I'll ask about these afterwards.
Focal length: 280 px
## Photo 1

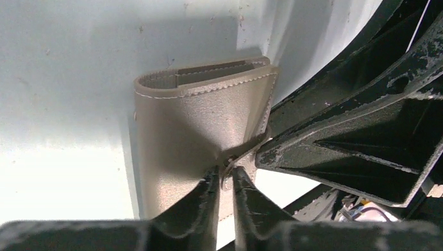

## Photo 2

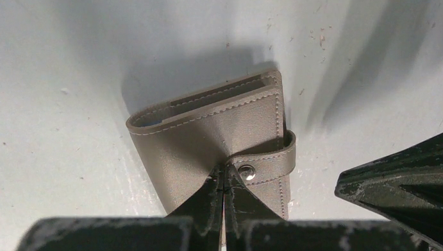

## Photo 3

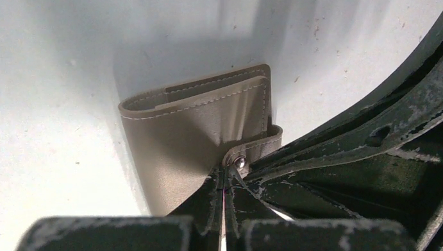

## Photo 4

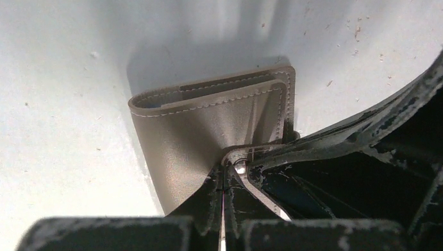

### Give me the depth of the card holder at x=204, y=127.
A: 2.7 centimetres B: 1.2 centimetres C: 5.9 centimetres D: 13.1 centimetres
D

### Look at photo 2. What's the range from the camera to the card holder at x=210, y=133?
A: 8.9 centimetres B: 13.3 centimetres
B

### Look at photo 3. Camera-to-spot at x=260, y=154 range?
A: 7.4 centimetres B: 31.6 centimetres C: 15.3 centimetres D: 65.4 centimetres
C

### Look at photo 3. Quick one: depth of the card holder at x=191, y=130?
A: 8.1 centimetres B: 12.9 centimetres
B

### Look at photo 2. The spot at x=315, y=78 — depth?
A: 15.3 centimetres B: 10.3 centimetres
A

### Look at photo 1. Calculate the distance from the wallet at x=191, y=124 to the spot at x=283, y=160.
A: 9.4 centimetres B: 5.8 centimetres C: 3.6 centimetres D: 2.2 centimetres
B

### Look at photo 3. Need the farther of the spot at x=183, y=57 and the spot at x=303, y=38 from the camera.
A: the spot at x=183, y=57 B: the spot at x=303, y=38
B

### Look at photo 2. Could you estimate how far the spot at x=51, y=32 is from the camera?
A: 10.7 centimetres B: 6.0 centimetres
A

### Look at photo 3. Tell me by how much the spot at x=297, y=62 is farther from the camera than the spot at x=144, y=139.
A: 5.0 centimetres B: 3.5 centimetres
B

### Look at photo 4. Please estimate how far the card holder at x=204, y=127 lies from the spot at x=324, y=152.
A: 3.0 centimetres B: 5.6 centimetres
B

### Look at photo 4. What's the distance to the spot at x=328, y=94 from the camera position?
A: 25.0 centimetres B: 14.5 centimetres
B

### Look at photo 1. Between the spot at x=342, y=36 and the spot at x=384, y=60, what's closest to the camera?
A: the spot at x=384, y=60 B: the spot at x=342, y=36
A

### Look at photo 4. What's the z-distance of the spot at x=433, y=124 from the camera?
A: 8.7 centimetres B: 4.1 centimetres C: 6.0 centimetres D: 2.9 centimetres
C

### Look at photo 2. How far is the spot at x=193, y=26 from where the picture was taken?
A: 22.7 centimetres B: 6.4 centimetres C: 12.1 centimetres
C

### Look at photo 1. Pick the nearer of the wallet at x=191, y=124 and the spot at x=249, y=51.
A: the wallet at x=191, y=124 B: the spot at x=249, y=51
A

